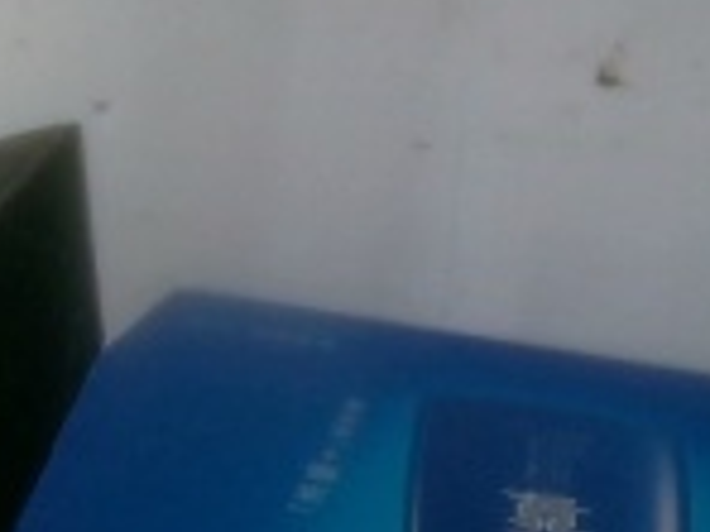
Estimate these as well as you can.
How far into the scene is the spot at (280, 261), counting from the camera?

About 13 inches

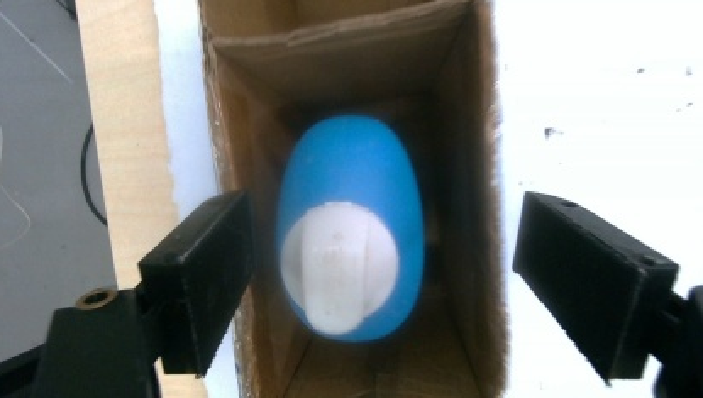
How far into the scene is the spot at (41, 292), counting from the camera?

About 44 inches

